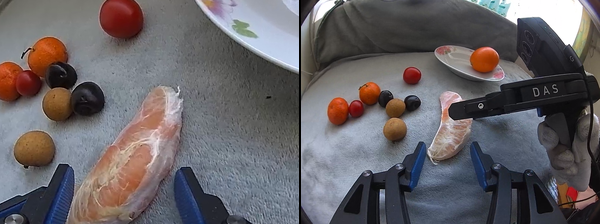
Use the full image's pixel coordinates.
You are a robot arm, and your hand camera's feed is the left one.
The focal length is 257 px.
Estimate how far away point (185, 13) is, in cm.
16.0
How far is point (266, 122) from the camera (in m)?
0.11
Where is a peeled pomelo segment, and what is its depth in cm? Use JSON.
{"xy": [132, 173], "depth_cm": 11.0}
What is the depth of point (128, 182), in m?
0.11
